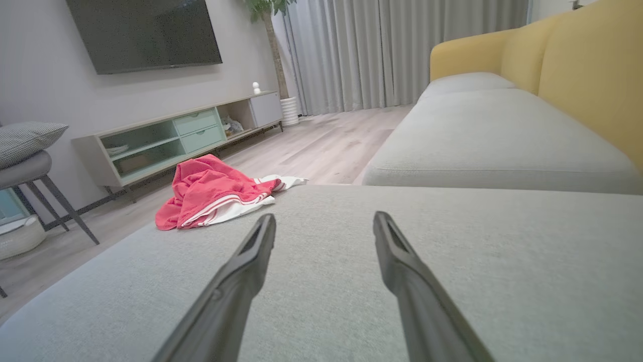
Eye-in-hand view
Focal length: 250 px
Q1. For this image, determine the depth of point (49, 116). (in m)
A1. 1.52 m

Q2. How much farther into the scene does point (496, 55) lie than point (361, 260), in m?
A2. 1.82 m

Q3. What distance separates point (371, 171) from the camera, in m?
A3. 0.65 m

